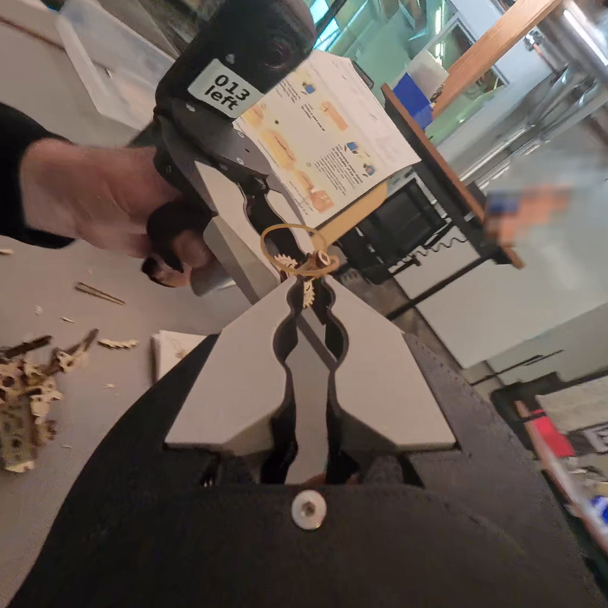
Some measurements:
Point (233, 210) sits 15.7 cm from the camera.
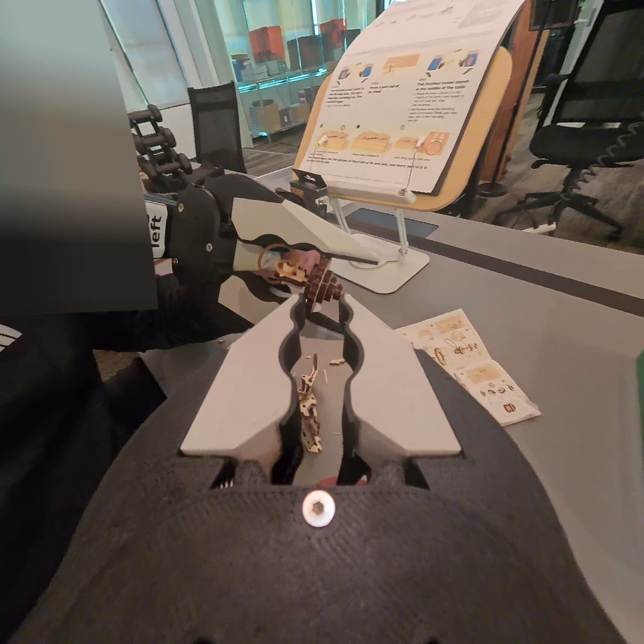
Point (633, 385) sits 33.3 cm from the camera.
